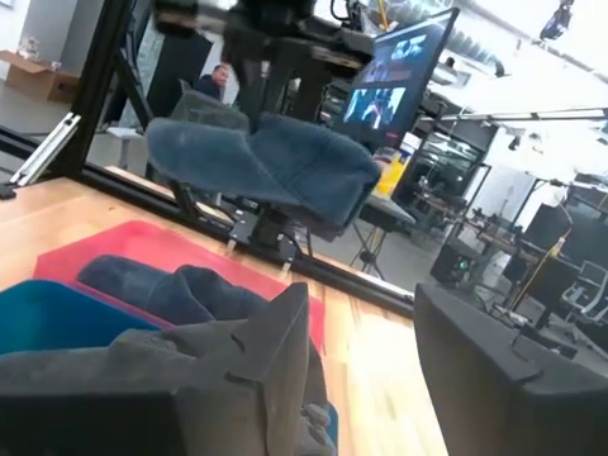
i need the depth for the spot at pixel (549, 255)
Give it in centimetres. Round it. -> 377 cm.
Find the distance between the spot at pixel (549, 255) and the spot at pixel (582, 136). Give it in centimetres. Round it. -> 133 cm.
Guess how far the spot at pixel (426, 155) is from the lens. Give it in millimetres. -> 4666 mm.
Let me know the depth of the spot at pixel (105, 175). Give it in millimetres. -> 781 mm.
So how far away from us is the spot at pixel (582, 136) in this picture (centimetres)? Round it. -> 401 cm.
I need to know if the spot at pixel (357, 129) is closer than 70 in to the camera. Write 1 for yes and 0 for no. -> 1
